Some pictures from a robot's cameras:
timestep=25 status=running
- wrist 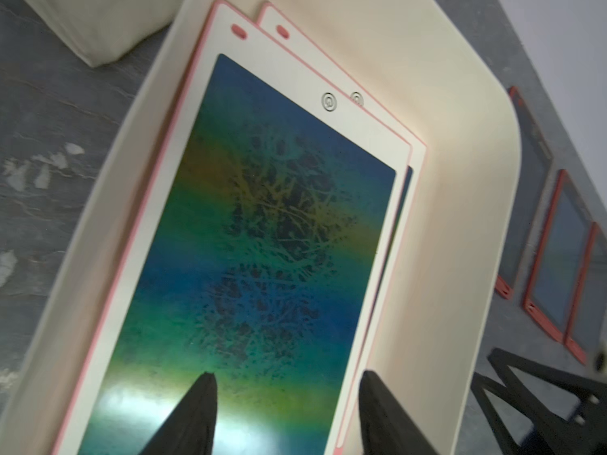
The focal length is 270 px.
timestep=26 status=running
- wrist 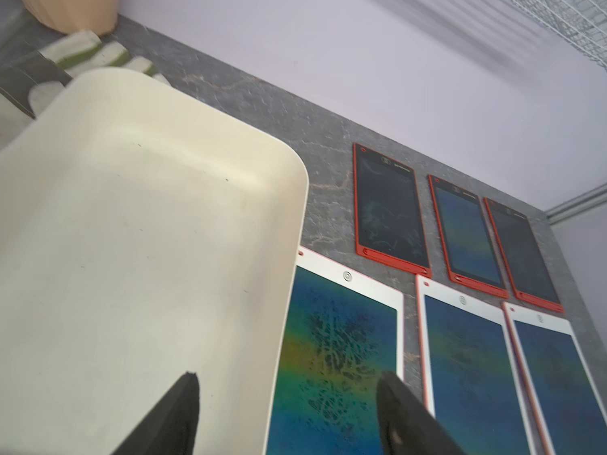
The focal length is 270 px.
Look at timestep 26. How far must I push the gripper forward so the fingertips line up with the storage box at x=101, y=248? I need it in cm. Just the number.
17.8
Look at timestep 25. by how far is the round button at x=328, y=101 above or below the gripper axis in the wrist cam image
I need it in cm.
up 8.0
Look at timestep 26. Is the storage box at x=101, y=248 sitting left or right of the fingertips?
left
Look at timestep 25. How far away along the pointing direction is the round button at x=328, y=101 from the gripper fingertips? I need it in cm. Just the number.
16.6
